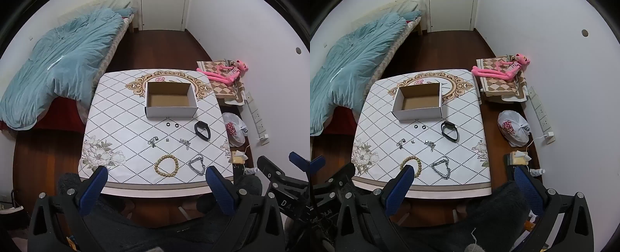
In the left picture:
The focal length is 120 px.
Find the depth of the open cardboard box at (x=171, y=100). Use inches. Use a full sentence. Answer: The camera is separated from the open cardboard box at (x=171, y=100) by 19 in.
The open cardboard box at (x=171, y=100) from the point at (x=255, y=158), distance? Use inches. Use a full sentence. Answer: The distance separating the open cardboard box at (x=171, y=100) and the point at (x=255, y=158) is roughly 33 in.
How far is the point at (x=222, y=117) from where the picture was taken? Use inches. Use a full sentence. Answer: Along the camera's viewing axis, the point at (x=222, y=117) is 18 in out.
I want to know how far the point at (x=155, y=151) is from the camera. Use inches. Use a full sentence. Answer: The photo places the point at (x=155, y=151) at a depth of 16 in.
